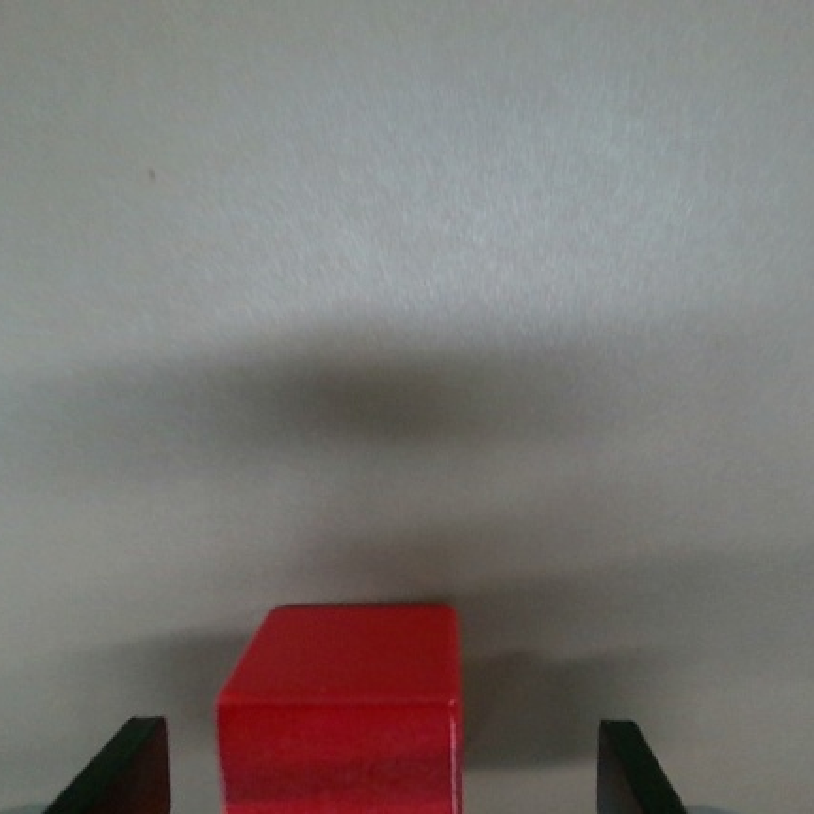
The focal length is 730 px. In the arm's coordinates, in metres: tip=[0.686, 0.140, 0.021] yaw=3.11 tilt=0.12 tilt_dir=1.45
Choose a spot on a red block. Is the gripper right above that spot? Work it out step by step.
Red block: at (341, 764)
Going straight down, the gripper lands at: (385, 736)
Offset right in the picture ~ -0.006 m
Offset up in the picture ~ 0.009 m (measured parallel to the ground, though from here the point appears below the landing spot)
Picture right, in the arm's axes = (cos(yaw), sin(yaw)) = (cos(3.11), sin(3.11)) = (-1.000, 0.032)
Picture up, in the arm's axes = (-sin(yaw), cos(yaw)) = (-0.032, -1.000)
Move = offset right * picture right + offset up * picture up = -0.006 * (-1.000, 0.032) + 0.009 * (-0.032, -1.000) = (0.006, -0.009) m
Target = tip + move = (0.686, 0.140) + (0.006, -0.009) = (0.692, 0.131) m
Distance to move = sqrt(0.006**2 + (-0.009)**2) = 0.011 m
Lined up (within 0.02 m)? 0.011 < 0.02, so yes
